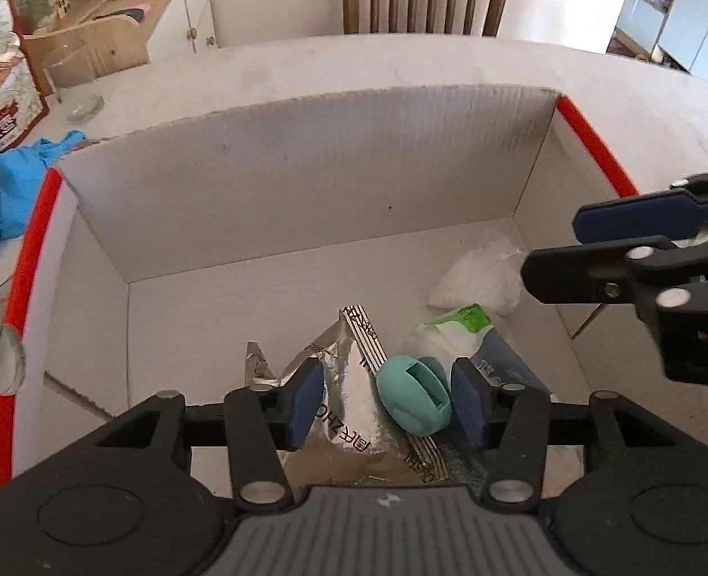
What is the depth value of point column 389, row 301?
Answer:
25.8 centimetres.
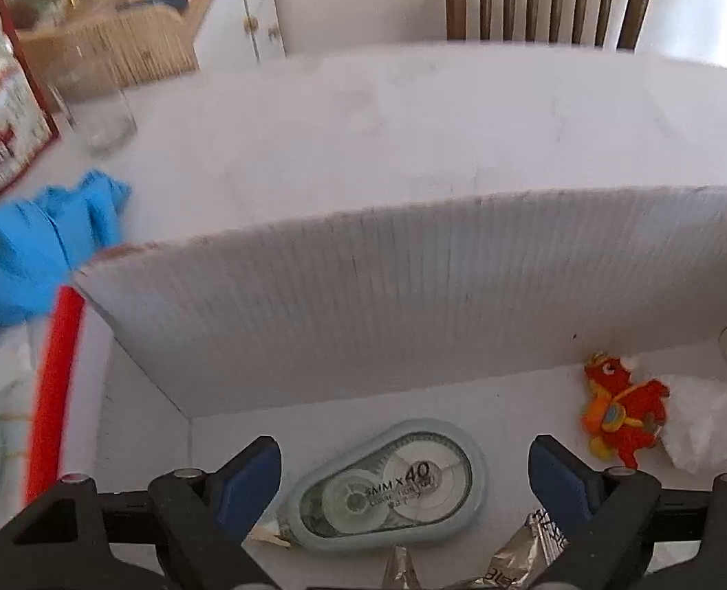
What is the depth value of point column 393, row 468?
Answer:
19.9 centimetres.
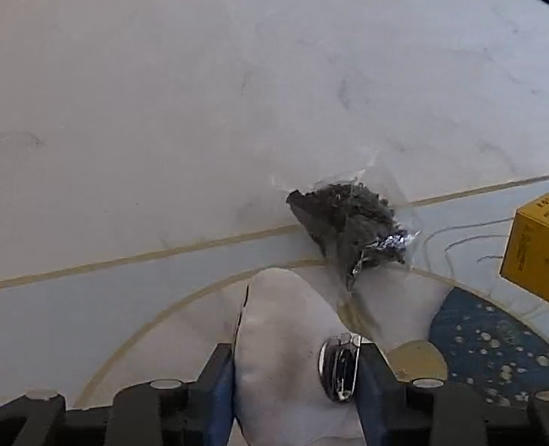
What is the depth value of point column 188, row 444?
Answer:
9.9 centimetres.
